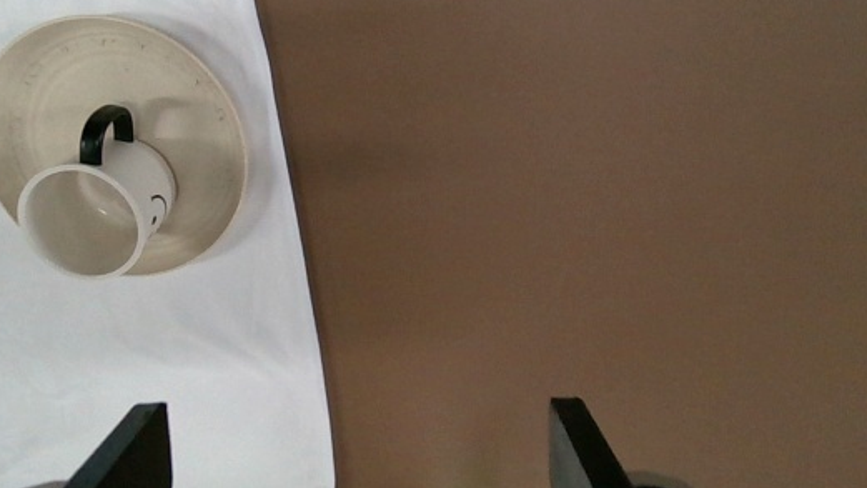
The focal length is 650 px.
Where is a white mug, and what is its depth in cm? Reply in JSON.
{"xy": [90, 215], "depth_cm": 56.6}
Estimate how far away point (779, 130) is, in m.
0.534
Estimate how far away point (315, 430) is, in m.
0.649
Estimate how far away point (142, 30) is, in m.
0.511
